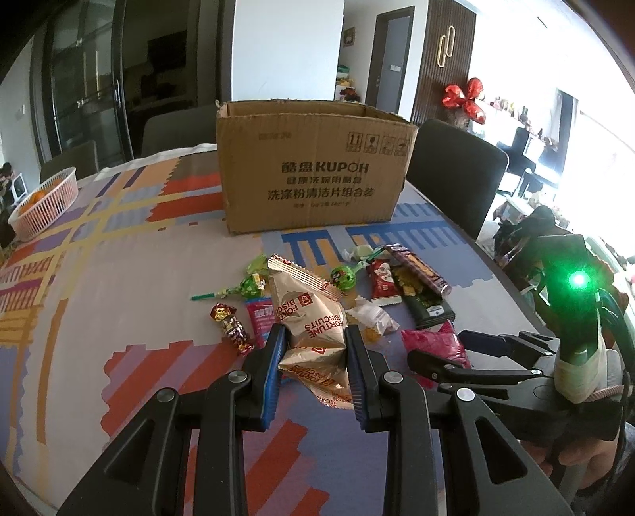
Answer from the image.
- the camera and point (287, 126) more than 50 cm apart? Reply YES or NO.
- NO
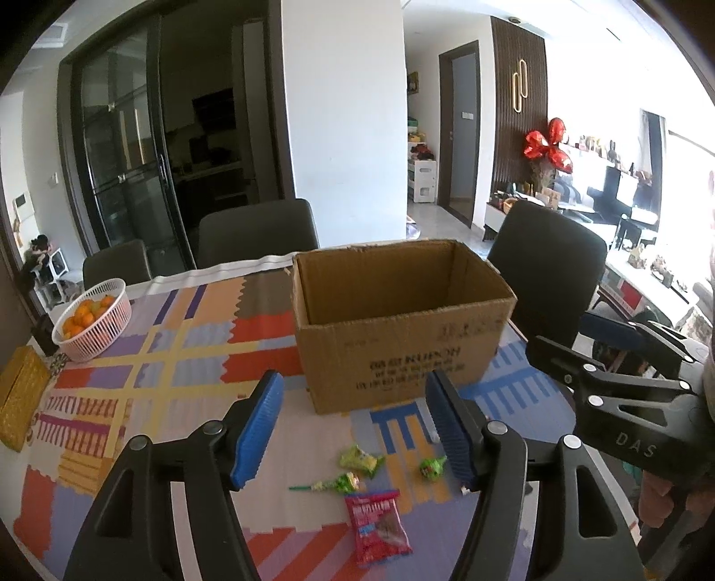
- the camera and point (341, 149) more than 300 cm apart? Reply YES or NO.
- NO
